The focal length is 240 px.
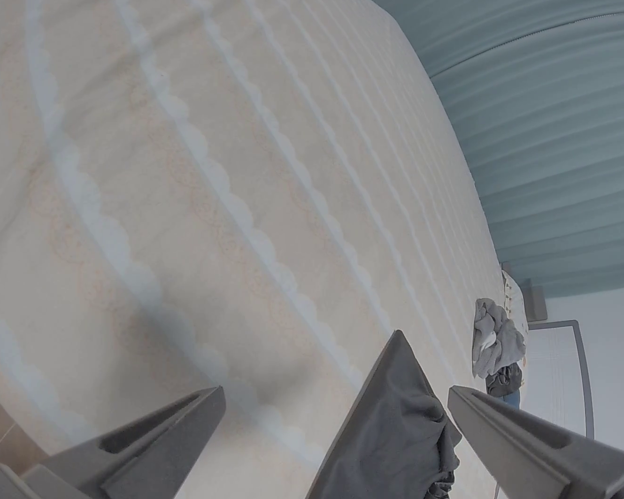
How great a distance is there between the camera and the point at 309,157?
22.6 centimetres

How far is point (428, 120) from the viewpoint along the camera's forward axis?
0.633 meters

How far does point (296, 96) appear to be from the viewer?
0.234m

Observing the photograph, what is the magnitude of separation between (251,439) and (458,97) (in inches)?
64.38

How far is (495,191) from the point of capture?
4.038ft

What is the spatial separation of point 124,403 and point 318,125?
276mm

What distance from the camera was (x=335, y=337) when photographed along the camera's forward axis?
0.195 m

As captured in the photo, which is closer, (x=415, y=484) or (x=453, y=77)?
(x=415, y=484)

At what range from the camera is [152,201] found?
0.126 metres

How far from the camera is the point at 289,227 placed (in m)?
0.190

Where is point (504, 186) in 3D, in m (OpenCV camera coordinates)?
(1.137, -0.408, 1.183)

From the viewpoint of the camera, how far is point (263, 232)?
17.3 cm

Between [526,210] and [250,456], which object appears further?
[526,210]

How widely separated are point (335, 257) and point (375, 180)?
141mm

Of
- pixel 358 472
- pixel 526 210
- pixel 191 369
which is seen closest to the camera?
pixel 191 369

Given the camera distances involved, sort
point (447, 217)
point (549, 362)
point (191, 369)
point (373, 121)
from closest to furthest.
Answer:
point (191, 369), point (373, 121), point (447, 217), point (549, 362)

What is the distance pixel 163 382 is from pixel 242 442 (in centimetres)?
6.2

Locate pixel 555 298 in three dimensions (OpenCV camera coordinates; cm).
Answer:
(175.0, 31.0, 122.6)

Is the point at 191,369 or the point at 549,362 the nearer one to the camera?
the point at 191,369

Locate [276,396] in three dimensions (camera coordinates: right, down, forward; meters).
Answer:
(-0.026, 0.098, 0.146)

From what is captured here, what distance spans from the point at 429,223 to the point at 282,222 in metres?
0.324

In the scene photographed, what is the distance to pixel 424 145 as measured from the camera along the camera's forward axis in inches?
20.41

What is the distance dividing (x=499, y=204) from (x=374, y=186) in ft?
4.756
